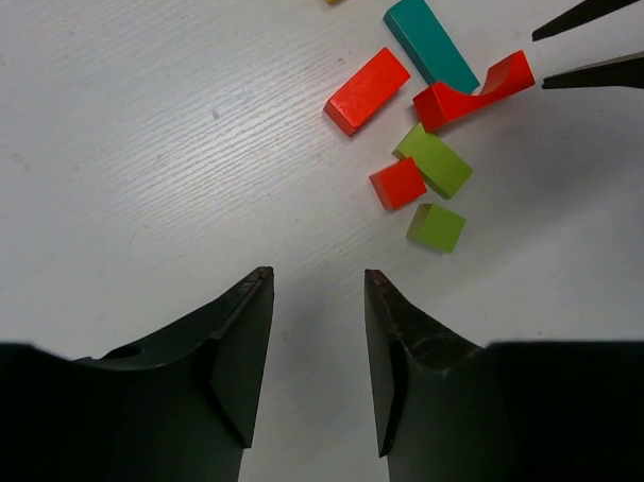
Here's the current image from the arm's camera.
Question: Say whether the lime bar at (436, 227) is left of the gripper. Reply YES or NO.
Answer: NO

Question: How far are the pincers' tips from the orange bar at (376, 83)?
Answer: Straight-line range from the fingertips to the orange bar at (376, 83): 155 millimetres.

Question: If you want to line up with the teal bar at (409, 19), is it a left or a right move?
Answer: Relative to the gripper, the teal bar at (409, 19) is on the right.

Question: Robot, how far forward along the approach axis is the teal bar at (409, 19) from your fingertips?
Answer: The forward offset of the teal bar at (409, 19) from the gripper's fingertips along the tool axis is 196 millimetres.

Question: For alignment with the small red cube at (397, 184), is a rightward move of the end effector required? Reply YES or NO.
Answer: YES

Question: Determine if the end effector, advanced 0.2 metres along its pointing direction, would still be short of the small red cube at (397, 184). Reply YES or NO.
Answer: NO

